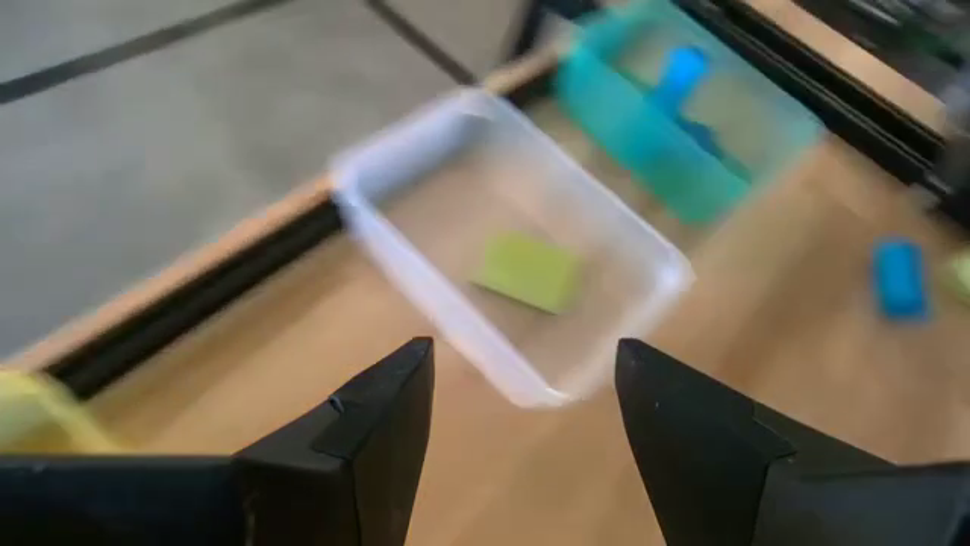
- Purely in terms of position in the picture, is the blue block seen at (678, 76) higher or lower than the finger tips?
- In the picture, the blue block seen at (678, 76) appears higher than the finger tips.
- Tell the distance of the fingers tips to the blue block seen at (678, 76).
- About 37 centimetres straight-line.
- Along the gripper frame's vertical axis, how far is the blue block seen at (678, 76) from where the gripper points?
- The up/down move of the end effector in its own frame that lines it up with the blue block seen at (678, 76) is 7 centimetres up.
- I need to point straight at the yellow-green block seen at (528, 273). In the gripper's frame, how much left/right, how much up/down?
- It's 1 centimetre right and 5 centimetres down in the gripper's frame.
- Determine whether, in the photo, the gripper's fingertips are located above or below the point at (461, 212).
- In the photo, the gripper's fingertips are below the point at (461, 212).
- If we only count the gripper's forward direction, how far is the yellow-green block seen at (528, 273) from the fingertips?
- Approx. 20 centimetres.
